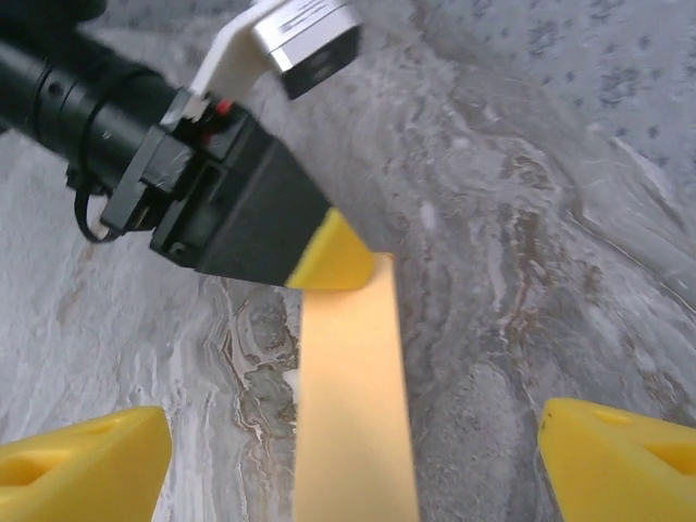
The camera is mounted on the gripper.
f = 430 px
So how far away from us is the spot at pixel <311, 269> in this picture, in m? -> 0.162 m
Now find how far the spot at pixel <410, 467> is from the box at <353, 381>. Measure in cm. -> 3.6 cm
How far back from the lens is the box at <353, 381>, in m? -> 0.163 m
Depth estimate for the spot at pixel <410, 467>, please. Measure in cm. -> 14.8 cm
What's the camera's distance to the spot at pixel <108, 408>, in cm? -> 24.9 cm
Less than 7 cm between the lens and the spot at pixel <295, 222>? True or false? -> False
